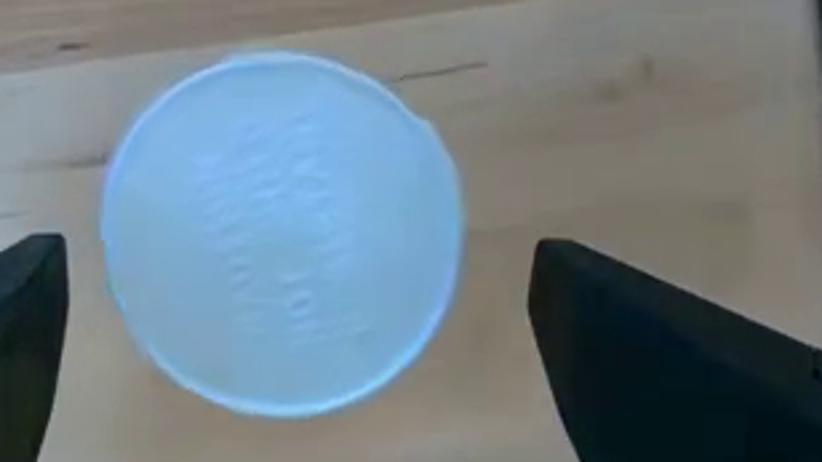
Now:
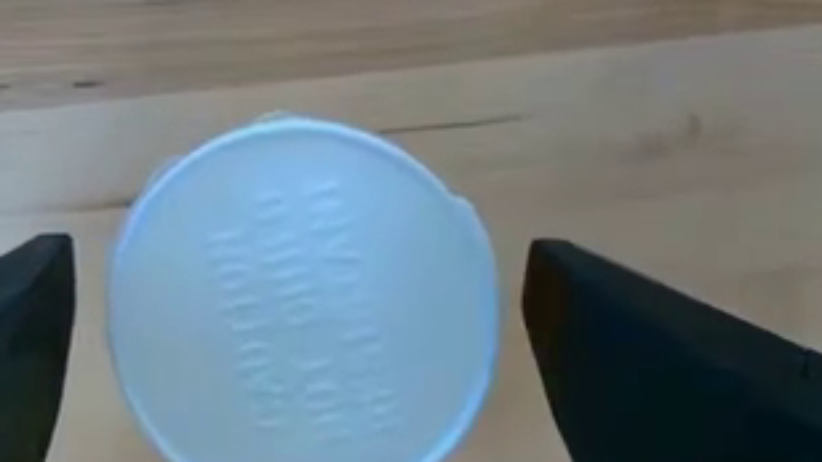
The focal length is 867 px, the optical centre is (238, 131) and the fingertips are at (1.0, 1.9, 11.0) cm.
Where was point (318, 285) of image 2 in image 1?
[293, 204]
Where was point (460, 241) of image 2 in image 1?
[424, 162]
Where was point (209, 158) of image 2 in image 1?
[188, 92]
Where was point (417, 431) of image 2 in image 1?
[387, 335]
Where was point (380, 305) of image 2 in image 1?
[351, 221]
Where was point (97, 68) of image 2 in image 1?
[81, 31]
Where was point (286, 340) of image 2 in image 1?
[266, 257]
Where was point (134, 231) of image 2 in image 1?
[122, 163]
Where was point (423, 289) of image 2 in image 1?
[390, 204]
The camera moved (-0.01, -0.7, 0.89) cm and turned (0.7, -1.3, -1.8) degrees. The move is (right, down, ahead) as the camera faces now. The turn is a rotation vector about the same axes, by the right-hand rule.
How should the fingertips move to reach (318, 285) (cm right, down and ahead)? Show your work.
Same point in image 1: (293, 204)
Lens distortion: small
With the camera's turn undone = (293, 204) rotated by (-0.7, 1.3, 1.8) degrees = (310, 217)
Parallax in y = 217 - 285 = -68 px
Pixels from centre = 217 - 131 = 86 px
Depth = (focal length * move down - pixels from centre * move ahead) / parallax = (867 * (-0.7) - 86 * 0.89) / (-68) = (-606.9 - 76.54) / (-68) = -683.44 / (-68) = 10.1 cm
Right of the camera = (x - centre x) * depth / focal length = (318 - 238) * 10.1 / 867 = 0.9 cm
Down from the camera = (y - centre y) * depth / focal length = (285 - 131) * 10.1 / 867 = 1.8 cm
Offset = (right, down, depth) - fingertips = (0.9, 1.8, 10.1) - (1.0, 1.9, 11.0) = (-0.1, -0.1, -0.9) cm
Between the fingers? yes
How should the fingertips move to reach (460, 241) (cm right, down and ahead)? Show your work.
Same point in image 1: (424, 162)
Lens distortion: small
With the camera's turn undone = (424, 162) rotated by (-0.7, 1.3, 1.8) degrees = (444, 179)
Parallax in y = 179 - 241 = -62 px
Pixels from centre = 179 - 131 = 48 px
Depth = (focal length * move down - pixels from centre * move ahead) / parallax = (867 * (-0.7) - 48 * 0.89) / (-62) = (-606.9 - 42.72) / (-62) = -649.62 / (-62) = 10.5 cm
Right of the camera = (x - centre x) * depth / focal length = (460 - 238) * 10.5 / 867 = 2.7 cm
Down from the camera = (y - centre y) * depth / focal length = (241 - 131) * 10.5 / 867 = 1.3 cm
Offset = (right, down, depth) - fingertips = (2.7, 1.3, 10.5) - (1.0, 1.9, 11.0) = (1.7, -0.6, -0.5) cm
Between the fingers? yes
